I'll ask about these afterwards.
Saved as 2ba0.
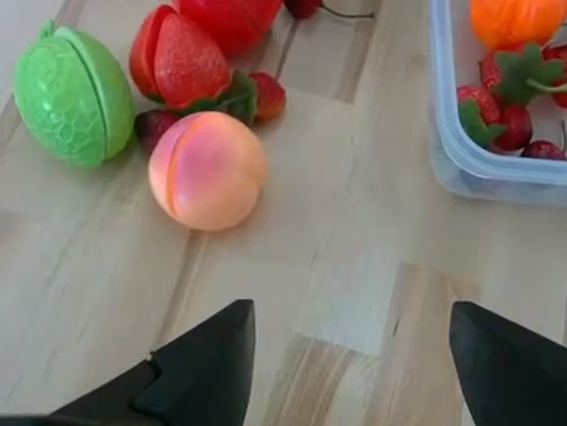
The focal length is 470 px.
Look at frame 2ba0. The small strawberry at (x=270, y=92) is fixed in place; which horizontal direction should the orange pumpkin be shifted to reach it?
Left.
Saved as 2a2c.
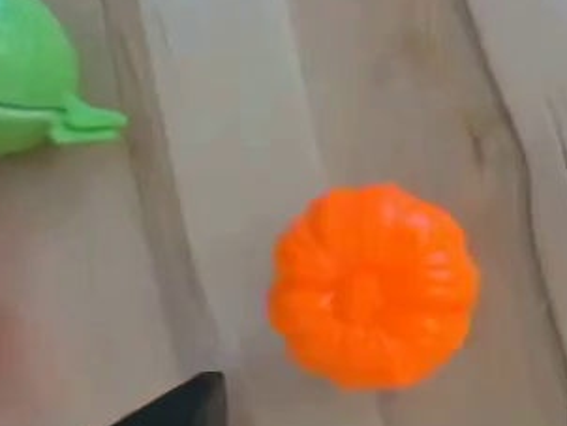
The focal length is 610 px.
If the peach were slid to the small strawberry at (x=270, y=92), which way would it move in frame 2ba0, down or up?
Up.
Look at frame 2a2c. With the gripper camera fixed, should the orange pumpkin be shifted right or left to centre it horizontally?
Left.
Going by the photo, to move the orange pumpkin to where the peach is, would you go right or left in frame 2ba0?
Left.
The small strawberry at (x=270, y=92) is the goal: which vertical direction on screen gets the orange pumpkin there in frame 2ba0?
Down.
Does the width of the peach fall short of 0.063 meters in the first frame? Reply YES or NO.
YES.
